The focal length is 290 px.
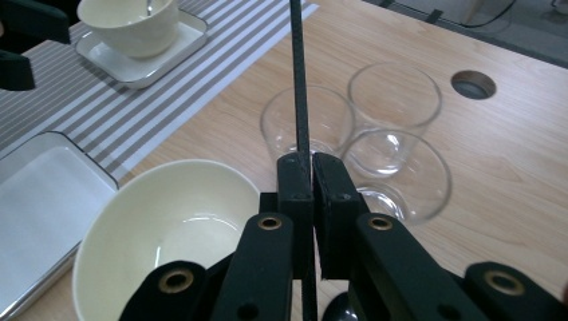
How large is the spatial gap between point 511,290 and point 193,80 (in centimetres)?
38.3

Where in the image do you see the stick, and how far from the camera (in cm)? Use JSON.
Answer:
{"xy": [299, 80], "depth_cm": 12.3}

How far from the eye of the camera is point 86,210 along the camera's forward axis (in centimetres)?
28.1

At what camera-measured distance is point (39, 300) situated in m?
0.246

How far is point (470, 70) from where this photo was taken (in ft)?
1.172

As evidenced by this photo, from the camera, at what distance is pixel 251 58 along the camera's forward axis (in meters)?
0.393

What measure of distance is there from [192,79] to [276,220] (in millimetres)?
348

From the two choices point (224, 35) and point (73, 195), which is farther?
point (224, 35)

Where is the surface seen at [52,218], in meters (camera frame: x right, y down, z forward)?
(-0.224, 0.057, 0.281)

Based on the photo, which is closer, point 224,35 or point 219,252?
point 219,252

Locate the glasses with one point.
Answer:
[394,134]

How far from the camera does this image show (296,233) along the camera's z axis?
0.080 metres

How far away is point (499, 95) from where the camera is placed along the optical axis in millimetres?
333

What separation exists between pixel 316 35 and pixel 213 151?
0.229 metres

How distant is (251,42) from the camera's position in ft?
1.352

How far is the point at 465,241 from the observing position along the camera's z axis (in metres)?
0.249

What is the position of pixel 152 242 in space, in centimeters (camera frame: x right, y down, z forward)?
(-10.0, 6.3, 22.1)

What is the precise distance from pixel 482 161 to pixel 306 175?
0.911ft

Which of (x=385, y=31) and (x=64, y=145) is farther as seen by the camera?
(x=385, y=31)
